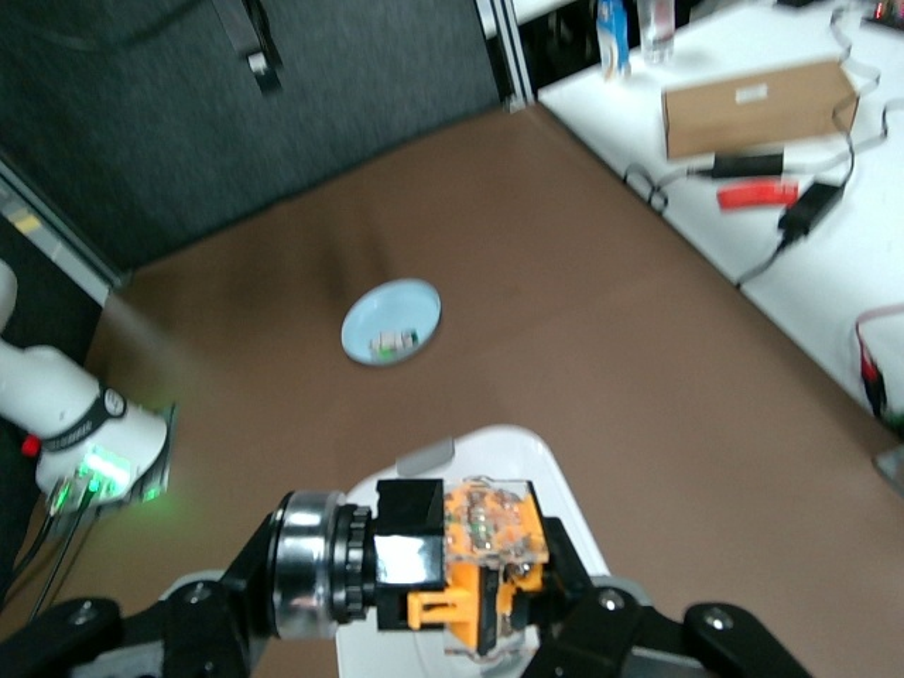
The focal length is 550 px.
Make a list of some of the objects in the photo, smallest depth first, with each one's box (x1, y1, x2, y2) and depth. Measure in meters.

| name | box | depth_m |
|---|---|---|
| black power adapter | [778, 182, 843, 249] | 0.824 |
| red plastic object | [21, 434, 41, 458] | 0.840 |
| red plastic object | [718, 179, 799, 210] | 0.908 |
| brown cardboard box | [662, 61, 857, 158] | 0.942 |
| light blue bowl | [342, 278, 441, 366] | 0.952 |
| black power adapter | [706, 153, 784, 179] | 0.966 |
| clear plastic bottle | [596, 0, 630, 79] | 1.274 |

